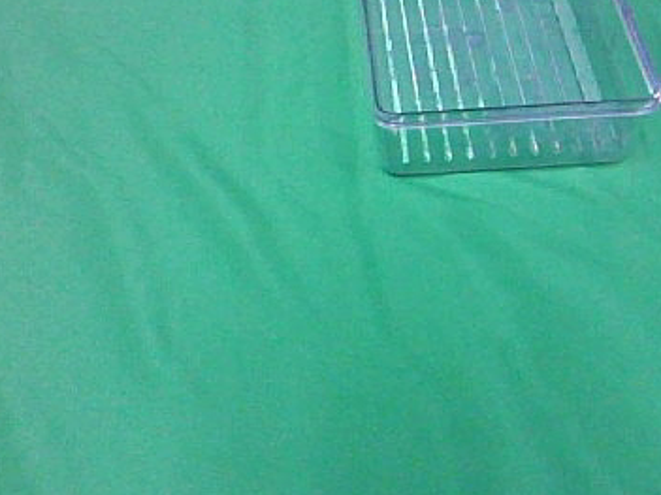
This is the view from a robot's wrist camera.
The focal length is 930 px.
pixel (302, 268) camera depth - 42.8 cm
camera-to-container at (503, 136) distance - 45.6 cm
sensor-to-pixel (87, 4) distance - 53.2 cm
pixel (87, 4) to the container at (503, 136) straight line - 25.4 cm
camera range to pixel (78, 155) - 46.9 cm
